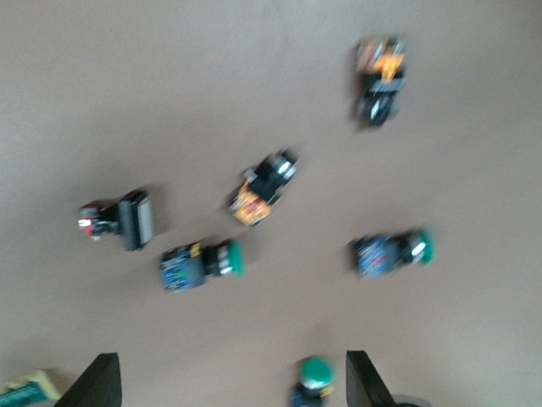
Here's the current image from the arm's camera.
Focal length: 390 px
camera proximity point (478, 396) vs point (266, 282):
Point (266, 282).
depth reading for the load switch at (24, 394):
382 millimeters.
point (18, 222) range from camera:
355 millimeters.
point (266, 17) range from camera:
335 millimeters.
point (402, 125) camera range:
385 millimeters.
